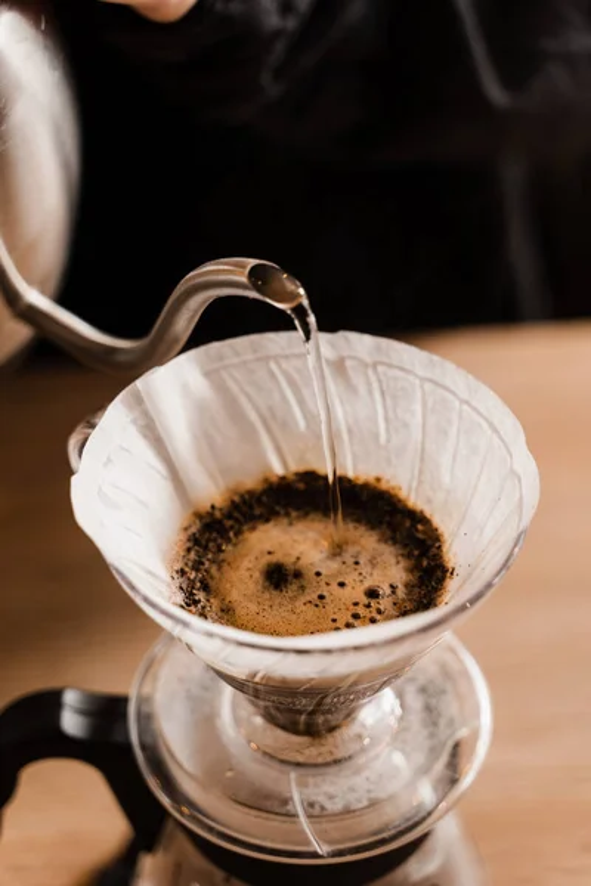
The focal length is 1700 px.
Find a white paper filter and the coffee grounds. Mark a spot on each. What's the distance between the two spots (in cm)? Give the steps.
White paper filter: at (281, 434), depth ≈ 47.4 cm
Coffee grounds: at (287, 575), depth ≈ 45.1 cm
Offset in the image plane ≈ 3.7 cm
Depth offset = 47.4 − 45.1 = 2.3 cm
Distance = √(offset in the image plane² + depth offset²) = √(3.7² + 2.3²) = 4.4 cm
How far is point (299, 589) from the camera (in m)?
0.446
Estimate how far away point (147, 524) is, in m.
0.439
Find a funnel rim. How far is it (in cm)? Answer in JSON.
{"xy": [387, 628], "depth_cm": 37.9}
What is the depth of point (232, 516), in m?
0.469
